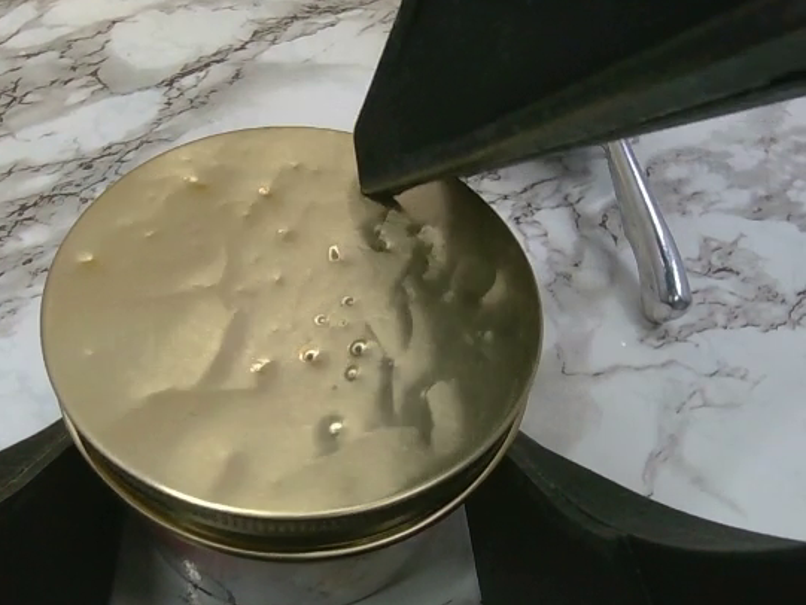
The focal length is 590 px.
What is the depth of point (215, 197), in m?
0.107
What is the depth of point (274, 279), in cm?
9.8
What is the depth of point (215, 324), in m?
0.093
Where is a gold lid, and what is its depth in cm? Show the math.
Pixel: (280, 344)
Edge pixels: (42, 324), (540, 324)
Span in pixels = 540 - 42 = 498 px
True span ≈ 8.1 cm
Distance from the camera = focal length · true span / span in pixels = 590 · 8.1 / 498 = 9.6 cm
